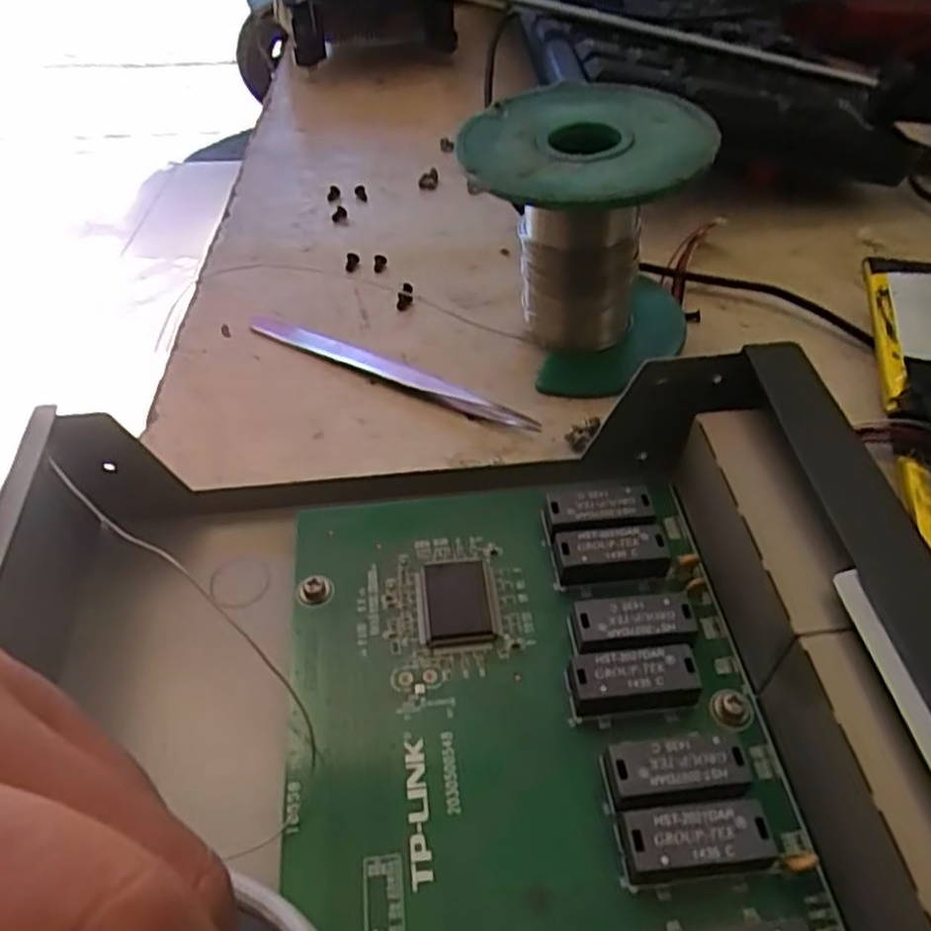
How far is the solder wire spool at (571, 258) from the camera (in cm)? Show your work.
Opposite edges: (586, 82), (586, 398)
Real span across the line of sight ≈ 9.5 cm
Span in the image = 398 − 82 = 316 px
Focal length ≈ 750 px
Distance from the camera = focal length × real span / span in the image = 750 × 9.5 / 316 = 22.5 cm
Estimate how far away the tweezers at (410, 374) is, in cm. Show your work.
Opposite edges: (256, 321), (540, 429)
Real span across the line of sight ≈ 9.4 cm
Span in the image = √((540 − 256)² + (429 − 321)²) = 304 px
Distance from the camera = focal length × real span / span in the image = 750 × 9.4 / 304 = 23.2 cm
